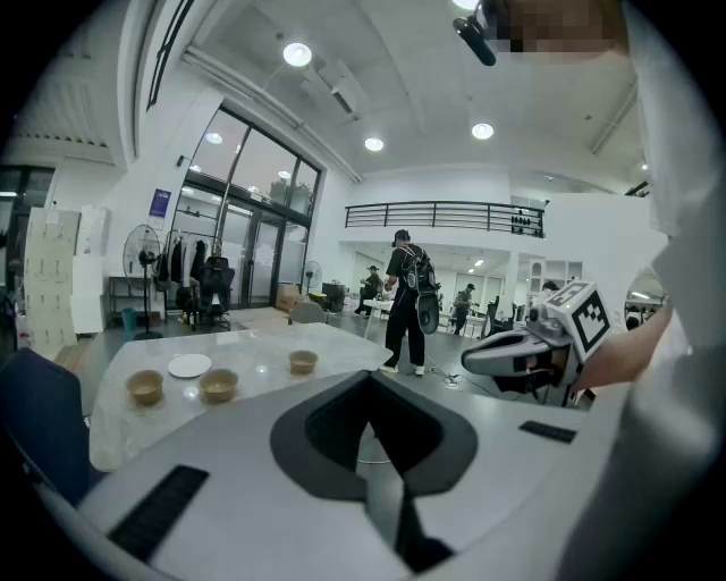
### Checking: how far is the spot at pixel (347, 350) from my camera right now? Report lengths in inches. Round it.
33

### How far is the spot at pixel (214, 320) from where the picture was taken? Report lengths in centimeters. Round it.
232

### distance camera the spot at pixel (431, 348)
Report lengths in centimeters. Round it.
303

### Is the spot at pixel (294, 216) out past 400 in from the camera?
Nope

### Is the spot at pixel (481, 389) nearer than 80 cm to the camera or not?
Nope

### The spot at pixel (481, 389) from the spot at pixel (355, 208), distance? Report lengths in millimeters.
5998

